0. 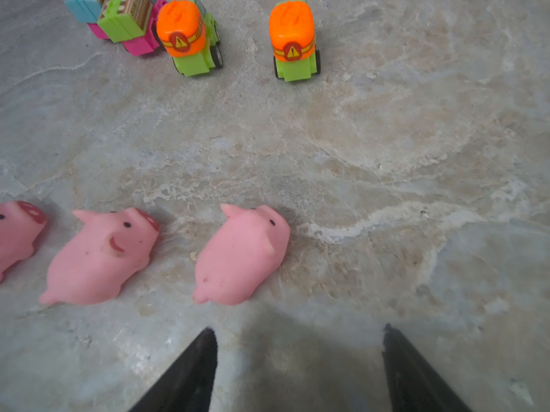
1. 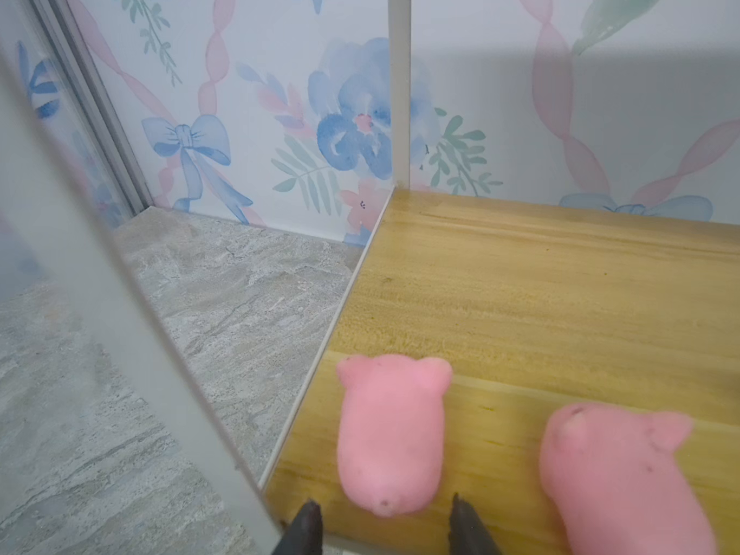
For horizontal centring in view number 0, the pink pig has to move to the right.
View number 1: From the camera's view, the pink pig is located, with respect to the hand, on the right.
